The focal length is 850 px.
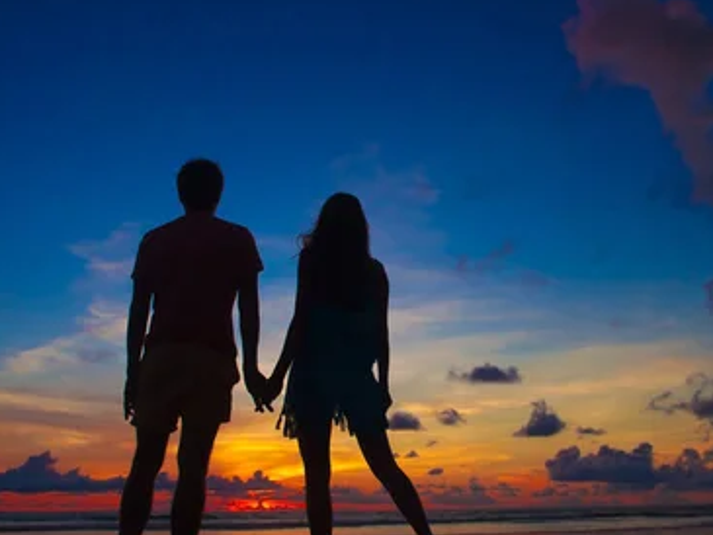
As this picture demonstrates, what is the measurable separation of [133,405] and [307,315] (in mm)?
1176

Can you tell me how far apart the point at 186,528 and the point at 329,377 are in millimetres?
1198

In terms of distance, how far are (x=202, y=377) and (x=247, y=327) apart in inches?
17.7

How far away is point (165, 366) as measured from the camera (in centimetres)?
498

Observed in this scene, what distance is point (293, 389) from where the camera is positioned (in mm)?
5237

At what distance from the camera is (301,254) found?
533 cm

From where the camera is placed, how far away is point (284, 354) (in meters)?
5.25

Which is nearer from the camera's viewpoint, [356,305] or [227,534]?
[356,305]

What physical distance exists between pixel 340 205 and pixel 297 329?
82 cm

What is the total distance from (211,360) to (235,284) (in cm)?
49

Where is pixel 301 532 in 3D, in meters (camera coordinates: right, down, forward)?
(-1.09, 5.30, 16.79)

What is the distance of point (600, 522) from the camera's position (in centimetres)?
2144

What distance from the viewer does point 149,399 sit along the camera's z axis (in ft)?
16.3

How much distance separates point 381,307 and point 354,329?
0.25 meters

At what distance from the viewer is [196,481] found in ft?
15.9

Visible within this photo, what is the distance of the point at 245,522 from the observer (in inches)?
891

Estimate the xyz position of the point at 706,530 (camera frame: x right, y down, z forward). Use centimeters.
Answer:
(571, 430, 1355)

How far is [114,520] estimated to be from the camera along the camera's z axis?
91.2 feet

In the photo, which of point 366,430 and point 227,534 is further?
point 227,534

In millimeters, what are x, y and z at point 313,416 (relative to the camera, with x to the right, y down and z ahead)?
(-261, 914, 5149)

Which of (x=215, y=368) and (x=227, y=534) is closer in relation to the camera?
(x=215, y=368)
